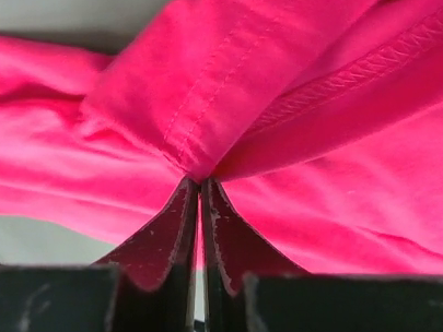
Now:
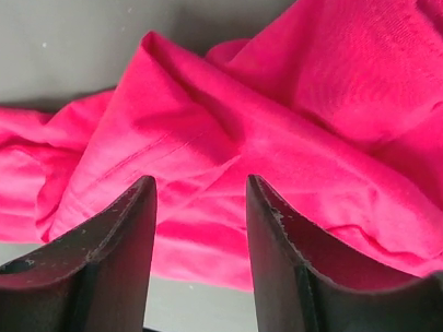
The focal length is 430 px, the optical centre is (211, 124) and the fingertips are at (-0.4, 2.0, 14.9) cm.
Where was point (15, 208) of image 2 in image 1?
[17, 179]
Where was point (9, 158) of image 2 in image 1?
[21, 119]
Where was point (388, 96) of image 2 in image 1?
out of view
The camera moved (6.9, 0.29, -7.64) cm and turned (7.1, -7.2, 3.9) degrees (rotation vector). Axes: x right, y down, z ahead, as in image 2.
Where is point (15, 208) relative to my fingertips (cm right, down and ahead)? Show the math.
Same point in image 1: (17, 179)
Lens distortion: small
Corrected for the turn = (17, 179) rotated by (-7.1, 7.2, -3.9) degrees = (81, 242)
Shift in x = 81 - 15 = 66 px
Pixels from centre = 81 - 211 = -130 px
Depth = (focal length * move right - pixels from centre * move ahead) / shift = (430 * 6.9 - (-130) * (-7.64)) / 66 = (2967 - 993.2) / 66 = 1973.8 / 66 = 29.9 cm
Right of the camera = (x - centre x) * depth / focal length = (15 - 211) * 29.9 / 430 = -13.6 cm
Down from the camera = (y - centre y) * depth / focal length = (208 - 124) * 29.9 / 430 = 5.8 cm
Offset = (right, down, depth) - fingertips = (-13.6, 5.8, 29.9) - (-0.4, 2.0, 14.9) = (-13.2, 3.8, 15.0) cm
Would the fingertips close on that exact spot? no
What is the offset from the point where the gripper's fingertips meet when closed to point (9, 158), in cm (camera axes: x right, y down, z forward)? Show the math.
Same point in image 1: (21, 119)
Lens distortion: small
Corrected for the turn = (21, 119) rotated by (-7.1, 7.2, -3.9) degrees = (83, 182)
Shift in x = 83 - 9 = 74 px
Pixels from centre = 83 - 211 = -128 px
Depth = (focal length * move right - pixels from centre * move ahead) / shift = (430 * 6.9 - (-128) * (-7.64)) / 74 = (2967 - 977.92) / 74 = 1989.08 / 74 = 26.9 cm
Right of the camera = (x - centre x) * depth / focal length = (9 - 211) * 26.9 / 430 = -12.6 cm
Down from the camera = (y - centre y) * depth / focal length = (158 - 124) * 26.9 / 430 = 2.1 cm
Offset = (right, down, depth) - fingertips = (-12.6, 2.1, 26.9) - (-0.4, 2.0, 14.9) = (-12.2, 0.1, 12.0) cm
Would the fingertips close on that exact spot? no
